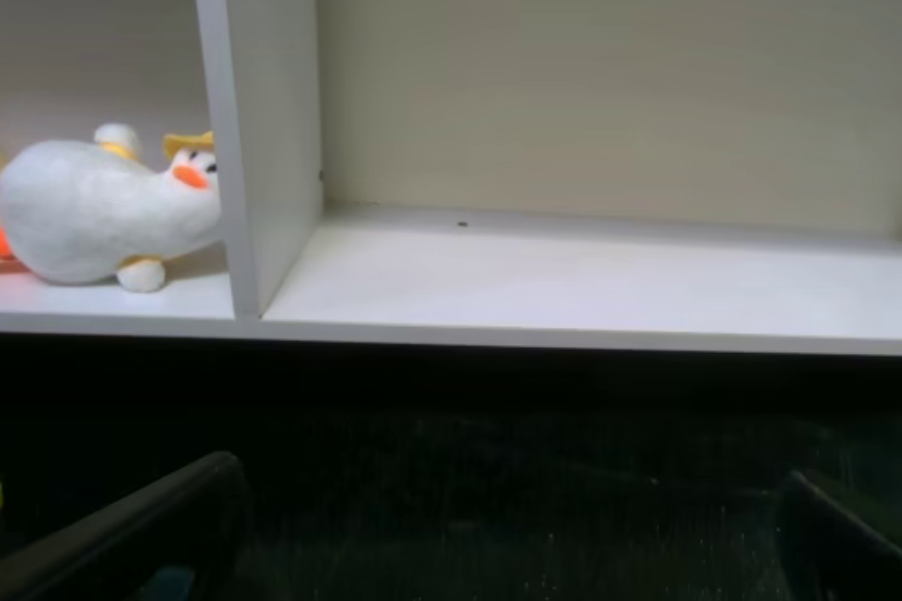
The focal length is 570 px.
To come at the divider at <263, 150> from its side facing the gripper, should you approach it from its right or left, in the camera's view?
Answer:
right
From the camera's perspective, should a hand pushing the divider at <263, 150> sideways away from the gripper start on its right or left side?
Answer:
right
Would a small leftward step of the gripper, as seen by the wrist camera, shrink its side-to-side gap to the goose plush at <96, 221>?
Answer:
yes
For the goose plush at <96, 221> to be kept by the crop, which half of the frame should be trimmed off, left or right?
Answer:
right
